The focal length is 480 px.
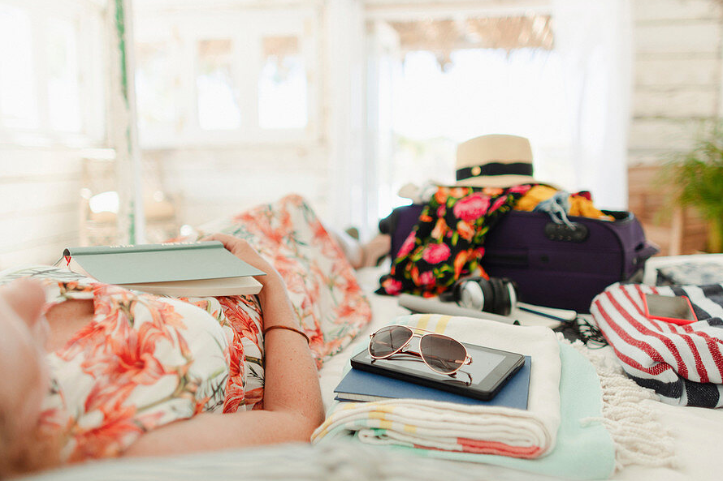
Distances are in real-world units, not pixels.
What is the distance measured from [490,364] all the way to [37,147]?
349 cm

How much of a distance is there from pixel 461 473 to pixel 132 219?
7.21ft

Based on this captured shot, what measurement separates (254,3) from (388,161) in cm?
179

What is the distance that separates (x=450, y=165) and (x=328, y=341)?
4.61 metres

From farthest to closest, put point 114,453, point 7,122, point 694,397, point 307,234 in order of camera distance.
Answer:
point 7,122 > point 307,234 > point 694,397 > point 114,453

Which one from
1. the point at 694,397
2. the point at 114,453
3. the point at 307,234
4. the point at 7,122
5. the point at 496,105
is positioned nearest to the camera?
the point at 114,453

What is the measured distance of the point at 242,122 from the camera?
13.9 feet

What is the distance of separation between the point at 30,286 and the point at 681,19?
437cm

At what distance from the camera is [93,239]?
3.43 metres

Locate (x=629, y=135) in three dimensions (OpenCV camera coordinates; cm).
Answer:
(204, -81, 356)

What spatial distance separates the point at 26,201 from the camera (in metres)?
3.18

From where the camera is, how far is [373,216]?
4146 mm

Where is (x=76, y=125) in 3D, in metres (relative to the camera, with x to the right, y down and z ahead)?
(-2.21, -0.90, 3.75)

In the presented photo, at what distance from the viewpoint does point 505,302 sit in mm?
1245

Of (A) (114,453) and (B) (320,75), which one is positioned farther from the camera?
(B) (320,75)

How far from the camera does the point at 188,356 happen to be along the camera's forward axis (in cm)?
62

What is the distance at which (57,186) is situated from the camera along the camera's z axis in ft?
11.3

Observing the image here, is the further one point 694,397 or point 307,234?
point 307,234

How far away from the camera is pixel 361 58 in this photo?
3.97 m

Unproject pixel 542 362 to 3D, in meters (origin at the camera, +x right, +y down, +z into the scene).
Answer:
(0.31, 0.21, 0.83)

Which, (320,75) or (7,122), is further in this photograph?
(320,75)

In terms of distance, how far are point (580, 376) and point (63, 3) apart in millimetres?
4204

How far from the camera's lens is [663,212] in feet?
10.1
